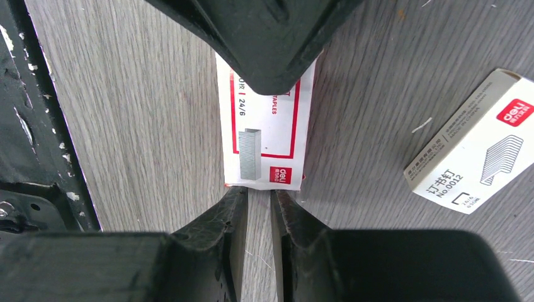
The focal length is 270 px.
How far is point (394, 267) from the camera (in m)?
0.032
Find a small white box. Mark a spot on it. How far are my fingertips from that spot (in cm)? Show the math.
Where the fingertips would meet: pixel (258, 187), depth ≈ 14.9 cm
Small white box: pixel (477, 153), depth ≈ 10.4 cm
Forward = object depth − fingertip depth = 10.4 − 14.9 = -4.5 cm
Right of the fingertips ≈ 8.6 cm
Down from the fingertips ≈ -1.8 cm
Total distance = √(forward² + right² + down²) = √((-4.5)² + 8.6² + (-1.8)²) = 9.9 cm
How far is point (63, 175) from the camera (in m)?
0.166
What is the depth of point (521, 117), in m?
0.095
